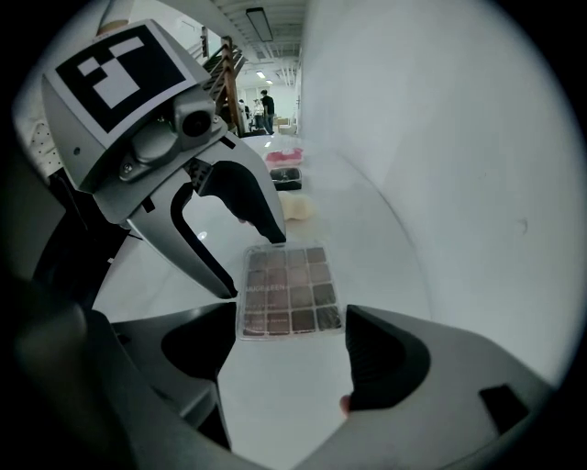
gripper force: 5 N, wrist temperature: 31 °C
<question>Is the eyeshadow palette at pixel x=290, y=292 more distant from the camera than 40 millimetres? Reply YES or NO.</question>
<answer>YES</answer>
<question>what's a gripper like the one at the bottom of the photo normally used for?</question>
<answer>grabbing and holding things</answer>
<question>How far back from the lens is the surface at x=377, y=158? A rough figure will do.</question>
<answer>~234 millimetres</answer>
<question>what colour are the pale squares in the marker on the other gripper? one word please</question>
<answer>white</answer>
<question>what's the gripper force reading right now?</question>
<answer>the gripper force is 5 N.</answer>
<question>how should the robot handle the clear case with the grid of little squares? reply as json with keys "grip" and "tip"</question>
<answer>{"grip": "gentle, on opposite edges", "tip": "keep it level and don't squeeze hard, since the case could crack"}</answer>
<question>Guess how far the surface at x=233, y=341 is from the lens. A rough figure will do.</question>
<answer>~71 millimetres</answer>
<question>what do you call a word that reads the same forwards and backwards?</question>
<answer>a palindrome</answer>
